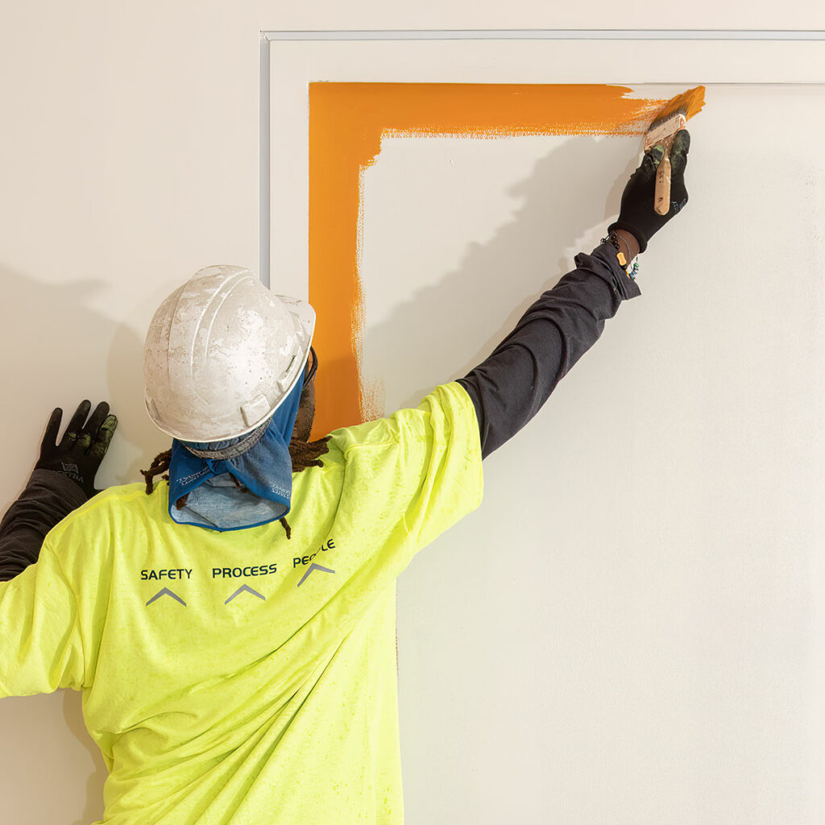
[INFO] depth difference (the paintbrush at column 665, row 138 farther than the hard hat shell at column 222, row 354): 0.4 m
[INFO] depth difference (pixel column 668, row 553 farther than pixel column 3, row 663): 0.4 m
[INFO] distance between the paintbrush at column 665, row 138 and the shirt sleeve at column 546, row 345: 0.5 m
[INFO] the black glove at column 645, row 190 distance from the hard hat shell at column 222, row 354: 0.8 m
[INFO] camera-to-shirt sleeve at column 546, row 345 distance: 1.7 m
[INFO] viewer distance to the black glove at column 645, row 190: 1.8 m
